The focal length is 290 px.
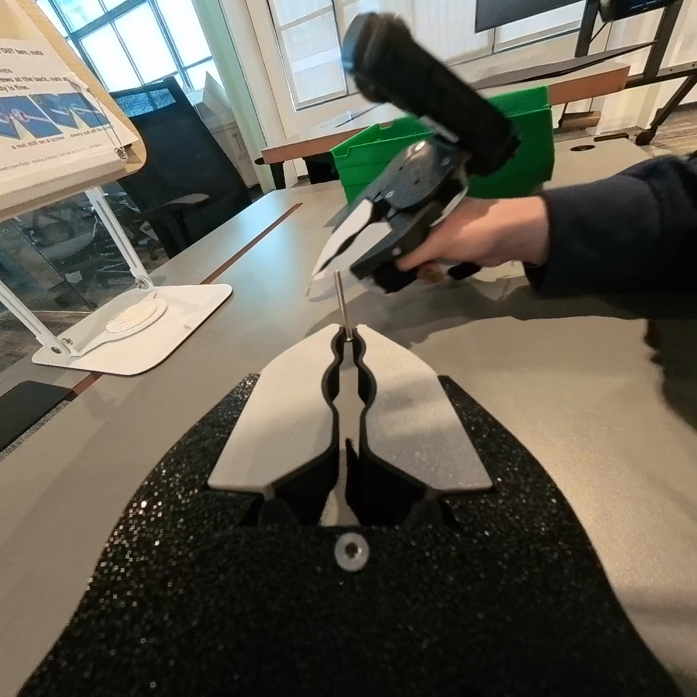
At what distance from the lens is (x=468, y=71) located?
2963 mm

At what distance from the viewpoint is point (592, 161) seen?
1.507 feet

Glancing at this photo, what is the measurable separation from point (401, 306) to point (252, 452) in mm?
236

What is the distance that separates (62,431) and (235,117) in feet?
14.945

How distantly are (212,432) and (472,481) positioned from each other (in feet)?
0.211

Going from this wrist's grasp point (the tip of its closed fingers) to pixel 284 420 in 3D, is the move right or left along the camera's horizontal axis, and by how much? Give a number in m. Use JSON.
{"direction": "left", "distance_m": 0.018}

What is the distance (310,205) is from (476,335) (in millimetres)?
527

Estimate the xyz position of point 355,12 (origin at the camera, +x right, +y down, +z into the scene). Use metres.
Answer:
(0.069, -3.438, 2.993)

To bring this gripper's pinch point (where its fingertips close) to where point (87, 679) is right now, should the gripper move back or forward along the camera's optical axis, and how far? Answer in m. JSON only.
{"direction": "back", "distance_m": 0.107}

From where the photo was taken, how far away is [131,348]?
0.331 meters

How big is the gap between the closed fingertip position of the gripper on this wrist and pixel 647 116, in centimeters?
410.9

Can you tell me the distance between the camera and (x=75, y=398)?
0.287 metres

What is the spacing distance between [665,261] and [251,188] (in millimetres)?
4764

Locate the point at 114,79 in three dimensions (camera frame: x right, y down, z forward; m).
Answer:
(-3.268, -3.761, 4.091)

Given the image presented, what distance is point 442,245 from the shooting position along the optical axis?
21.9 centimetres

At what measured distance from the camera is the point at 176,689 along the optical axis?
37 millimetres

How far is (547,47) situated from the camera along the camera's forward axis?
2699 millimetres

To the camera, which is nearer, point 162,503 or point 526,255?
point 162,503

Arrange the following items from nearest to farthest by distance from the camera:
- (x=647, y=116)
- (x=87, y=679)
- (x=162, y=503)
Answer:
(x=87, y=679) → (x=162, y=503) → (x=647, y=116)

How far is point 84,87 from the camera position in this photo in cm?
33.1

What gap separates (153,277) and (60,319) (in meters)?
2.577

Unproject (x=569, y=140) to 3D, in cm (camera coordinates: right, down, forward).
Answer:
(43.0, -40.6, 57.1)

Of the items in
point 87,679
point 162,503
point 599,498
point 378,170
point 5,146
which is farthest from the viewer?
point 378,170

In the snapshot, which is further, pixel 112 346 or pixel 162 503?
pixel 112 346

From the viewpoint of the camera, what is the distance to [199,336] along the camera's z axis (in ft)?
1.064

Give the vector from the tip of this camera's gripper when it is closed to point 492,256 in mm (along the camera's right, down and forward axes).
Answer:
(115, -65, 90)

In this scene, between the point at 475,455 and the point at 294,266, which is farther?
the point at 294,266
